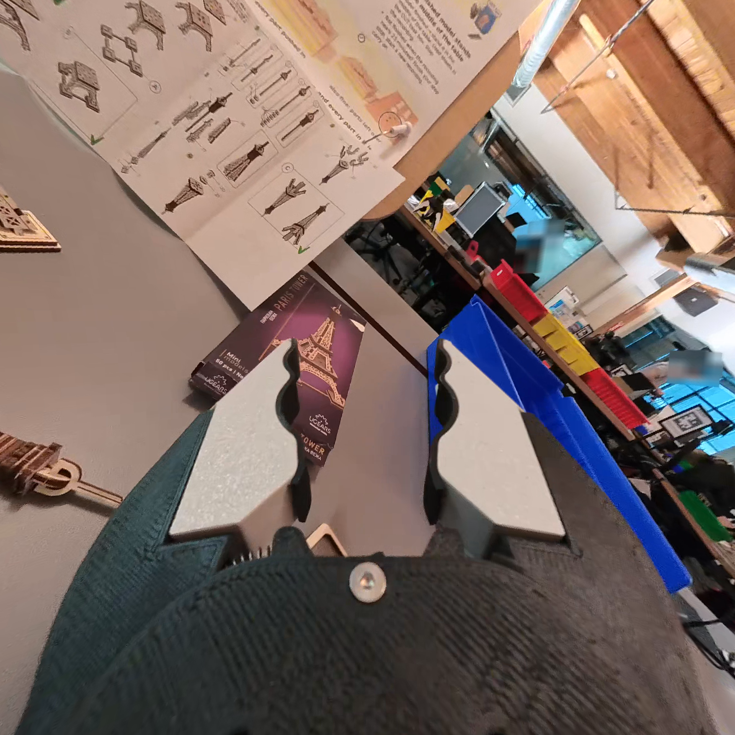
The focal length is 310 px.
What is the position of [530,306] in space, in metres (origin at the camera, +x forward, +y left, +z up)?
(1.554, -0.823, 0.306)

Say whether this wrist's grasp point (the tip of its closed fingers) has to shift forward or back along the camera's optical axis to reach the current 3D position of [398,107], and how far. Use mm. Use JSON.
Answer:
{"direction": "forward", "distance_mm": 130}

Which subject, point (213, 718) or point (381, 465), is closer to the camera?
point (213, 718)

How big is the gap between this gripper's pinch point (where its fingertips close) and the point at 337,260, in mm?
326

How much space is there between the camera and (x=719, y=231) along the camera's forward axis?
473.2 cm

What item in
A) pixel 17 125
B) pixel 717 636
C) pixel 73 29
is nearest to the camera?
pixel 17 125

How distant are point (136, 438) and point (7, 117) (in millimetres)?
243

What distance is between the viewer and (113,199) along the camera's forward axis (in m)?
0.221

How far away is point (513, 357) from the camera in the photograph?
0.466 meters

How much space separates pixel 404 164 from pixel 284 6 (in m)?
0.156

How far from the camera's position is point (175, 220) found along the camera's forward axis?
0.238 metres

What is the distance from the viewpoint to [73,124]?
0.762 ft

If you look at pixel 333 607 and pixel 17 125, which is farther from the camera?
pixel 17 125

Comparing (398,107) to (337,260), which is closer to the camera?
(398,107)

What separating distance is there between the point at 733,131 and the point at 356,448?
20.009 feet

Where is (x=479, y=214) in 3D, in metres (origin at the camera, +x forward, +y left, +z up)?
(2.262, -0.821, 1.124)

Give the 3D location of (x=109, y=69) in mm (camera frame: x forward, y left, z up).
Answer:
(231, 193, 223)

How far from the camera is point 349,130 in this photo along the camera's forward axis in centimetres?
27.6

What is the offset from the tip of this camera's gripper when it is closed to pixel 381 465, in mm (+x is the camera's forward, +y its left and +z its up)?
(90, -11, -92)

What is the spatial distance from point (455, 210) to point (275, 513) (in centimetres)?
265.8

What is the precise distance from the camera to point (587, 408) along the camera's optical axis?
1748 millimetres

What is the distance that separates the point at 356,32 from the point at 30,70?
254mm

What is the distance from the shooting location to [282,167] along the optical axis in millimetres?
255

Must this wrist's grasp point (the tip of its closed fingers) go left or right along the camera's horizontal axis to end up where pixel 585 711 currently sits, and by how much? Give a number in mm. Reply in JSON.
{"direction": "right", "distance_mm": 27}

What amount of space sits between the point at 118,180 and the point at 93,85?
69 mm

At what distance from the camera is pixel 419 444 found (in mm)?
297

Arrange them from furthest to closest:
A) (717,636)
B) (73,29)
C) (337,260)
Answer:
(717,636)
(337,260)
(73,29)
